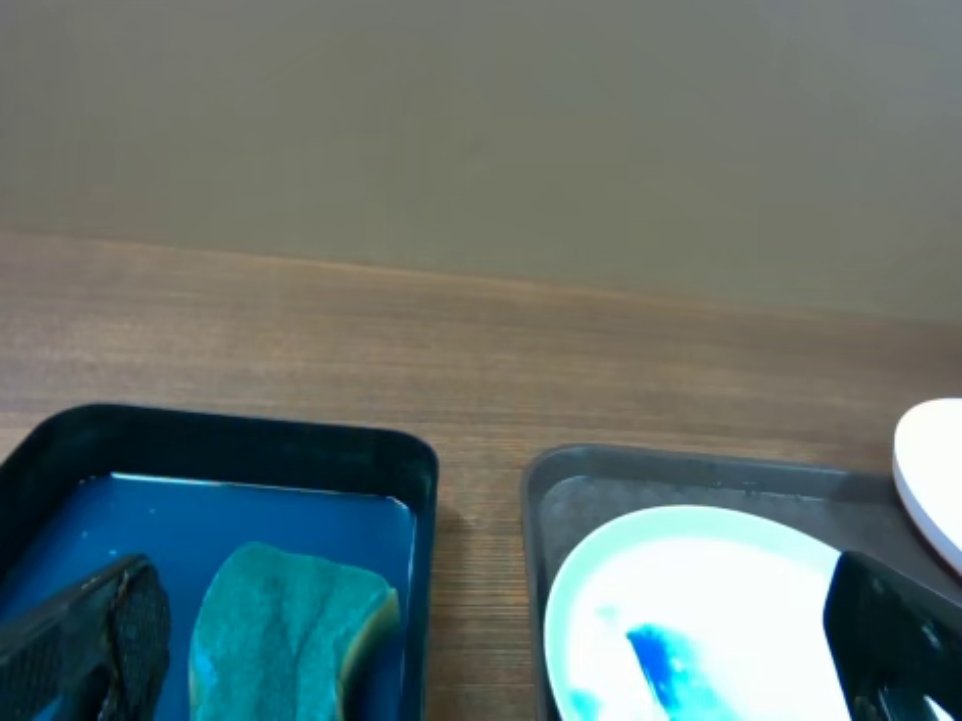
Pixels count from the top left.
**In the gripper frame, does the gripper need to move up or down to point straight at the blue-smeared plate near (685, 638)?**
down

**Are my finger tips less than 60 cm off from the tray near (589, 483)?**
yes

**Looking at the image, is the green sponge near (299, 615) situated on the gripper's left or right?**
left

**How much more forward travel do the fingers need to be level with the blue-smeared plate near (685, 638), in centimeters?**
14.0 cm

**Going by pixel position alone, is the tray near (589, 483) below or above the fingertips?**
above

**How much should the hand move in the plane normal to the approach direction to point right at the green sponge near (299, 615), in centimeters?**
7.4 cm to the left, then 12.5 cm down

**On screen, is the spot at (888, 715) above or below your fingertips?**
below

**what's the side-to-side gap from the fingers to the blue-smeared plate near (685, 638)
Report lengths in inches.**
3.3 in to the right

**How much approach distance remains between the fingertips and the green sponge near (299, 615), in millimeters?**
109 mm

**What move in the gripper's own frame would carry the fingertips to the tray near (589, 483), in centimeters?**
5.3 cm to the right, then 16.4 cm down, then 24.3 cm forward

